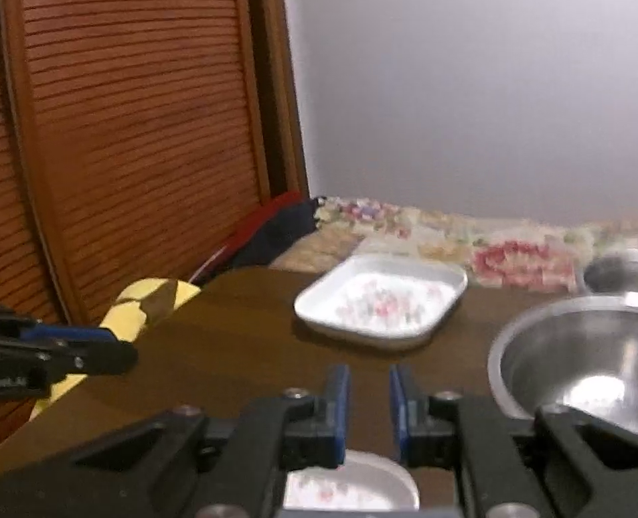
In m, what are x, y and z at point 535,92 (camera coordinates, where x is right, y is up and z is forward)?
(0.904, 0.712, 1.872)

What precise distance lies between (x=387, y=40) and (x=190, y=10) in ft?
4.143

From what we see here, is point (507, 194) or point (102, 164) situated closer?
point (102, 164)

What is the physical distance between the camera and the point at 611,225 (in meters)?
1.254

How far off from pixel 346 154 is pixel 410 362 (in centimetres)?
213.9

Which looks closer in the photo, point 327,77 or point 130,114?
point 130,114

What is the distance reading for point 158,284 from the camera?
75.1 cm

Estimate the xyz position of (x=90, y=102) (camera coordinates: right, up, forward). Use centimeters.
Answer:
(-47.4, 31.5, 90.3)

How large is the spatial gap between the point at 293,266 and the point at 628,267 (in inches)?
34.78

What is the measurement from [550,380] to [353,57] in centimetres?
217.7

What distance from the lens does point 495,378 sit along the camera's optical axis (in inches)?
10.82

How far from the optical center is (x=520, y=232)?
1.326m

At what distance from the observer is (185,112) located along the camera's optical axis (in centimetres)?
114.2

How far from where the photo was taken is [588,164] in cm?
186.9

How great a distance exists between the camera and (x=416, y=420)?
0.318 ft

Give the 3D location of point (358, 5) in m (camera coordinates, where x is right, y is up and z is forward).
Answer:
(0.163, 1.193, 2.111)

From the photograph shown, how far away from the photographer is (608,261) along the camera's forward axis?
0.424 metres

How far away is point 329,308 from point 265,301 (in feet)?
0.265

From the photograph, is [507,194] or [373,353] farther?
[507,194]

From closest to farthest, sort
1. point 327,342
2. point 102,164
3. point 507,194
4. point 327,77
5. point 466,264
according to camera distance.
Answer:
point 327,342, point 102,164, point 466,264, point 507,194, point 327,77

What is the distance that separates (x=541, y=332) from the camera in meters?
0.326

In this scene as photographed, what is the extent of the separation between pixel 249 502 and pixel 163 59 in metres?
1.161

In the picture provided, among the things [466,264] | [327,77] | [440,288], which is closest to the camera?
[440,288]
